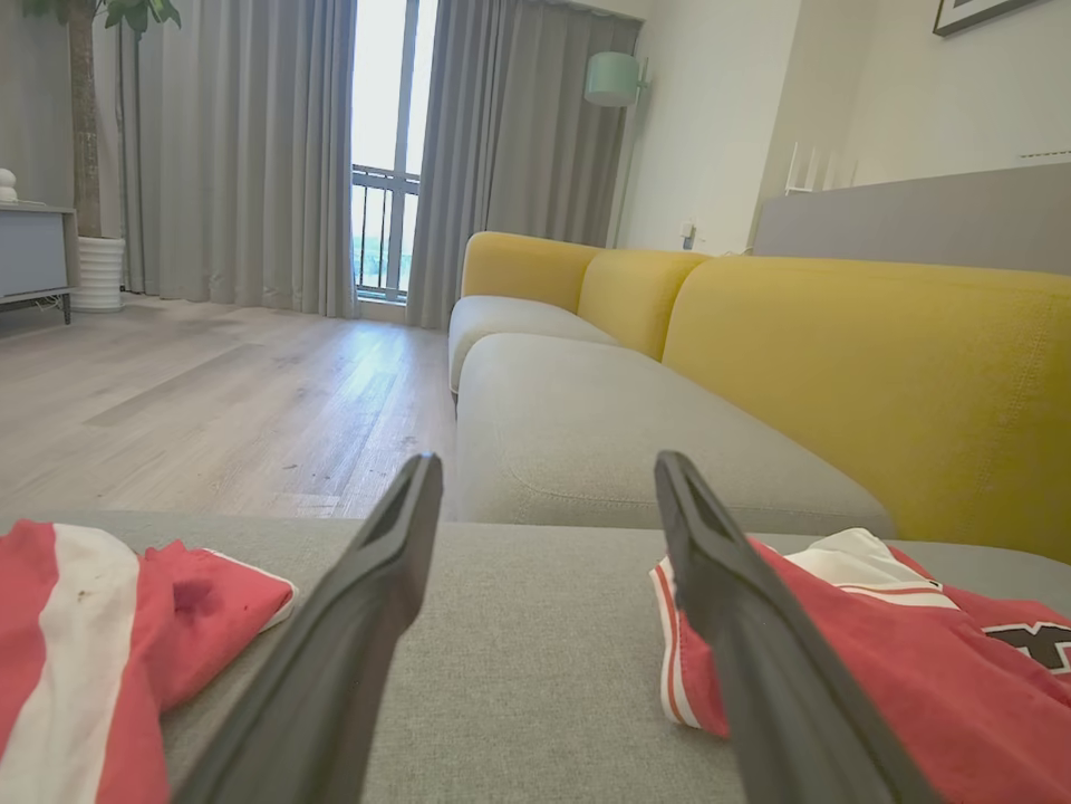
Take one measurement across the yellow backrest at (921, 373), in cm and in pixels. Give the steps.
Real size ≈ 39.5 cm
Endpoints: (895, 522), (940, 267)
Size in pixels = √((940 − 895)² + (522 − 267)²) = 259 px
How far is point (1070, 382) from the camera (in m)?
0.641
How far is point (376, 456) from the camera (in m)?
1.499
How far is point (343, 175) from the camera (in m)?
3.301
